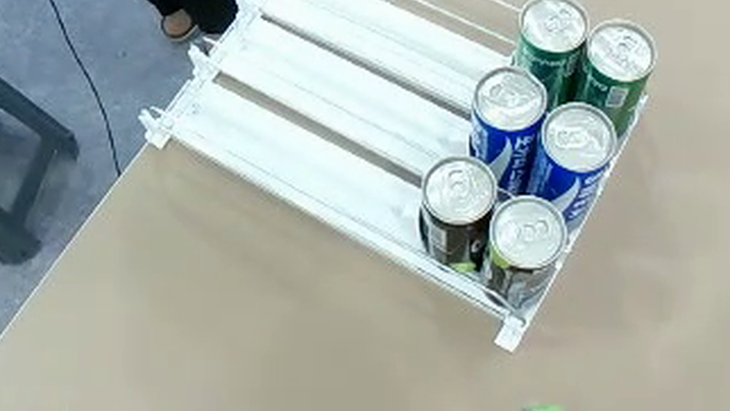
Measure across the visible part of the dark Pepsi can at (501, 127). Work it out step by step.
True size ≈ 4.8 cm
Endpoints: (471, 120), (537, 136)
Apparent size = √((537 − 471)² + (136 − 120)²) = 68 px
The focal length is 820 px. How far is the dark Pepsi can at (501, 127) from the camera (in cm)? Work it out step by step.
Distance = focal length × true size / apparent size = 820 × 4.8 / 68 = 57.9 cm
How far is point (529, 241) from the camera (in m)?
0.530
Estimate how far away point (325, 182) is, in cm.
70.1
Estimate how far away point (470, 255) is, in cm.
60.1
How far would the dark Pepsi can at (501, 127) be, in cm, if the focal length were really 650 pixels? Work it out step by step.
Distance = focal length × true size / apparent size = 650 × 4.8 / 68 = 45.9 cm
